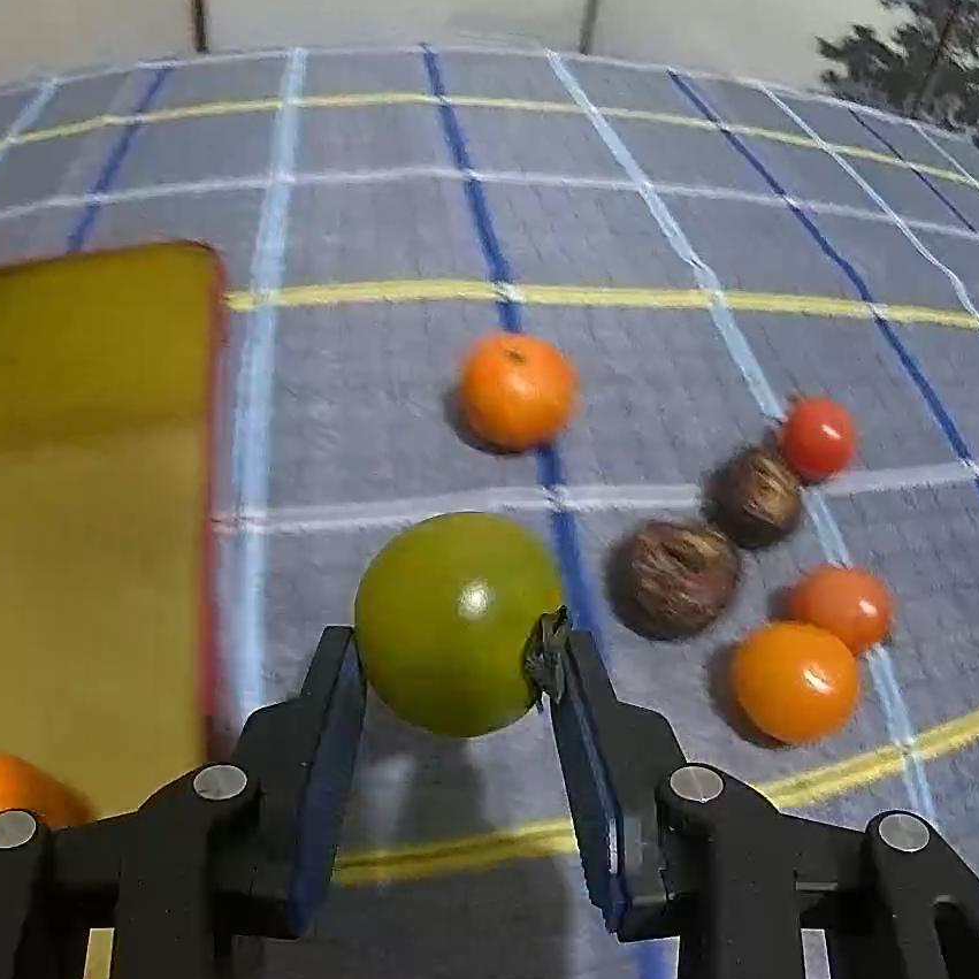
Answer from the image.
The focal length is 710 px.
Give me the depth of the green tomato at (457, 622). 11.6 cm
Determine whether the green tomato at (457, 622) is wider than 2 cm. Yes
